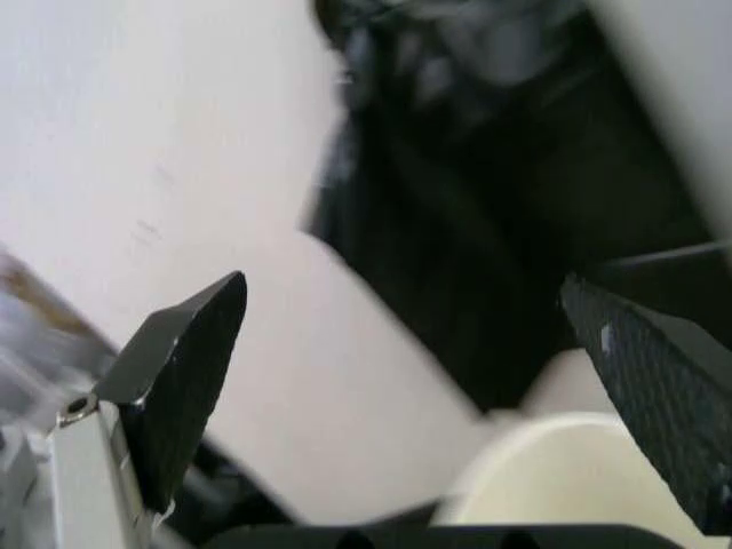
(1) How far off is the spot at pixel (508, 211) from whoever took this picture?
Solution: It's 36.4cm away.
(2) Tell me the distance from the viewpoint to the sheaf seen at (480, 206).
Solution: The depth is 37.1cm.
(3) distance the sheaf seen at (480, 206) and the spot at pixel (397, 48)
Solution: ~13.8cm
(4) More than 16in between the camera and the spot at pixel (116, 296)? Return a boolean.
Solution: true
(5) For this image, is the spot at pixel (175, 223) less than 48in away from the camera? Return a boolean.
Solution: true
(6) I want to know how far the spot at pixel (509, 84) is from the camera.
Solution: It's roughly 30.6cm from the lens.
